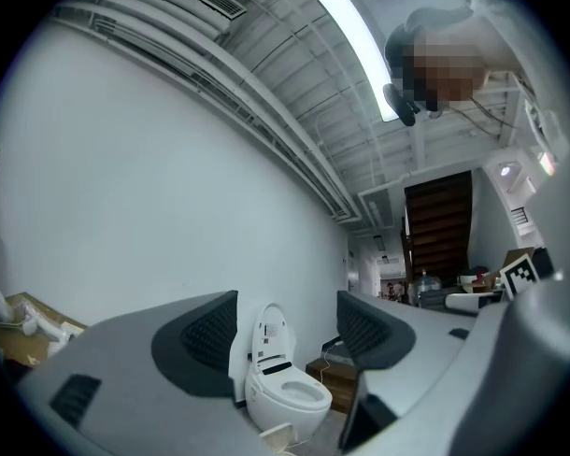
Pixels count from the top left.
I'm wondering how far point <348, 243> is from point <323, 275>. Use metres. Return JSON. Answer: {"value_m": 1.473}
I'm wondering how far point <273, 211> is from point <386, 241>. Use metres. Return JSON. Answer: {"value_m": 3.777}
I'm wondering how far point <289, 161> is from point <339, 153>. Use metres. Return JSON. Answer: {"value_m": 0.762}
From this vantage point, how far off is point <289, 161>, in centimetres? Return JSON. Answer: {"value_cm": 156.5}
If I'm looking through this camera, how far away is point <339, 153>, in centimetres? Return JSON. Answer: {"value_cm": 173.6}
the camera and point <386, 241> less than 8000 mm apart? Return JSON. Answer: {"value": true}
